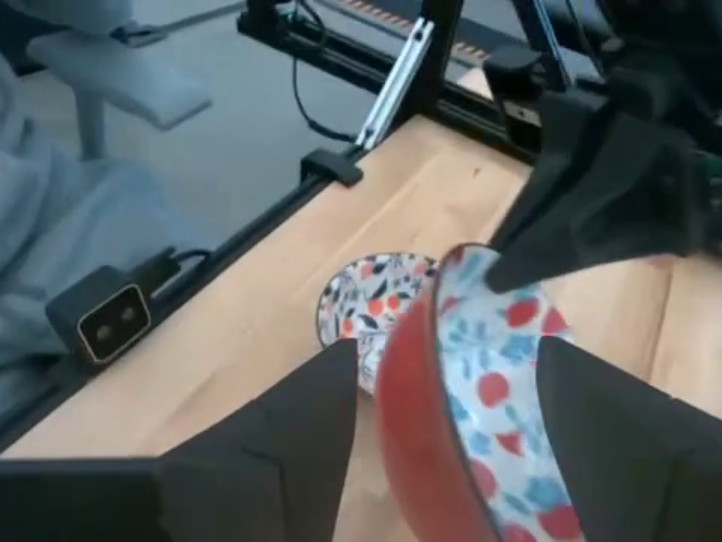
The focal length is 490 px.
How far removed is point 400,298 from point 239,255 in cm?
14.0

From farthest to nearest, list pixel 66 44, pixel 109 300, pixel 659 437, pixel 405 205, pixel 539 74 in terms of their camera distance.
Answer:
pixel 66 44, pixel 405 205, pixel 109 300, pixel 539 74, pixel 659 437

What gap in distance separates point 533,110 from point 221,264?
26.7cm

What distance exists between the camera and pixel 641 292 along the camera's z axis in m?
0.437

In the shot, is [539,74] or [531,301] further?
[539,74]

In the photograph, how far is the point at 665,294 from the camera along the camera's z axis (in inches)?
17.28

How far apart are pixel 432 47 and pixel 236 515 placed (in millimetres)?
564

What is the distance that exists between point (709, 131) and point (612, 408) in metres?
0.133

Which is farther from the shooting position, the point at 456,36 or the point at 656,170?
the point at 456,36

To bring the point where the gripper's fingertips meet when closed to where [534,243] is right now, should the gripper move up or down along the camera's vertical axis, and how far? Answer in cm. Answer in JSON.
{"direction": "up", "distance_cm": 3.0}

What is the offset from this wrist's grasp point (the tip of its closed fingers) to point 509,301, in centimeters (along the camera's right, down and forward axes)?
(3.8, -0.7, 8.0)

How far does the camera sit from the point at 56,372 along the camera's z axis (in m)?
0.324

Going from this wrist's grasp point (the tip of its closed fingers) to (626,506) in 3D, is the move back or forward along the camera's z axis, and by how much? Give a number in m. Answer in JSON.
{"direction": "back", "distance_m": 0.039}

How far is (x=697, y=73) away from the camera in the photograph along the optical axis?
0.525ft

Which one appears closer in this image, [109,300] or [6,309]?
[109,300]

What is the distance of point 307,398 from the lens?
0.074 m

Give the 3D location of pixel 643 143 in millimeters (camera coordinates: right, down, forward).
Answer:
(96, -43, 157)

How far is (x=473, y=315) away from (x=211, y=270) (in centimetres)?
26.8

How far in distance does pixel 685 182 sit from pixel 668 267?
1.239ft

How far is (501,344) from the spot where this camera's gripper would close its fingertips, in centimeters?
8.3

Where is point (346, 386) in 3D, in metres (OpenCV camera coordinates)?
(-0.002, 0.021, 0.090)

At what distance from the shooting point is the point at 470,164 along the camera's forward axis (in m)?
0.540

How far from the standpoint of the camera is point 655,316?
418 mm

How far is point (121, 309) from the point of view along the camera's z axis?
1.040 ft

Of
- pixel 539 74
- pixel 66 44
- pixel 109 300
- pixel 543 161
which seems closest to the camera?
pixel 543 161

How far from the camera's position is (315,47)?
64.1 centimetres

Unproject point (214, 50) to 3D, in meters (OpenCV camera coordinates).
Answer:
(-0.635, -0.964, 2.201)
